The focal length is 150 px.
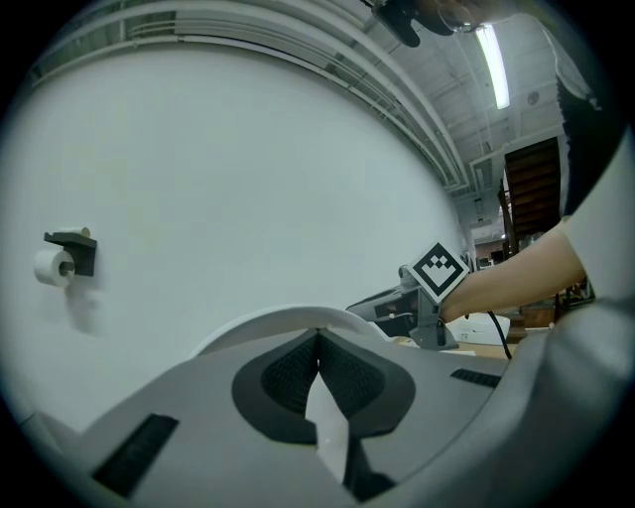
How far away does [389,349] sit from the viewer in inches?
2.63

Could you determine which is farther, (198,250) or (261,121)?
(261,121)

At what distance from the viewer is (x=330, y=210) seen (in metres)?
0.60

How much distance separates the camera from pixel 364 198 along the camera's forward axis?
2.414 ft

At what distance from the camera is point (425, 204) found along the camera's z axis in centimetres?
130.7

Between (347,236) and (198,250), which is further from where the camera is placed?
(347,236)

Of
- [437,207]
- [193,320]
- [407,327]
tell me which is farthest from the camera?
[437,207]

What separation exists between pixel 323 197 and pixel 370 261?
0.36m

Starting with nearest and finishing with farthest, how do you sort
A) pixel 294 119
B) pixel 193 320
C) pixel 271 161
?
pixel 193 320 → pixel 271 161 → pixel 294 119

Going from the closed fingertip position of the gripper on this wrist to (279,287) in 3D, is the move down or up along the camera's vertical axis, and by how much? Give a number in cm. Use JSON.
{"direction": "down", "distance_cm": 4.9}

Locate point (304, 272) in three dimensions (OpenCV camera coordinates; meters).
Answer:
(-0.035, 0.063, 0.490)

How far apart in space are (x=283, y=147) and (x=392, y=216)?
727 millimetres

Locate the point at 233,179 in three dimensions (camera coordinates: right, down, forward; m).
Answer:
(-0.255, -0.234, 0.411)

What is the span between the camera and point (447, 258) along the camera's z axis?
156 millimetres

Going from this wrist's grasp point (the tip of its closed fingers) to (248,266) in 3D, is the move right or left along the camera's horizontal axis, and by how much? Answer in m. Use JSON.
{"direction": "left", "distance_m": 0.194}

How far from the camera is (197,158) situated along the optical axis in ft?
1.16

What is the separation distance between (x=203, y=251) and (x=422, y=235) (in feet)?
4.66

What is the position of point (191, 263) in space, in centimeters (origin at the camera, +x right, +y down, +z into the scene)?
(-31.7, 2.6, 32.4)

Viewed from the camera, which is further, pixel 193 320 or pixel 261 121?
pixel 261 121

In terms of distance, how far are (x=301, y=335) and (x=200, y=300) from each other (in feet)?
1.21

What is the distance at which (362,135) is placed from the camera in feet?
2.93

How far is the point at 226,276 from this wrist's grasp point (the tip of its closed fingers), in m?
0.35

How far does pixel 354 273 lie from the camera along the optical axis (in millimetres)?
610

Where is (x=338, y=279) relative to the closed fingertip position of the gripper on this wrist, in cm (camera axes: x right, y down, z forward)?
(8.4, 4.6, 45.1)

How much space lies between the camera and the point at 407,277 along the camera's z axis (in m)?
0.21

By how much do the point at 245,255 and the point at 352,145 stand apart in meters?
0.88

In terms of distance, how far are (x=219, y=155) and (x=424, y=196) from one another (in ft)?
5.81
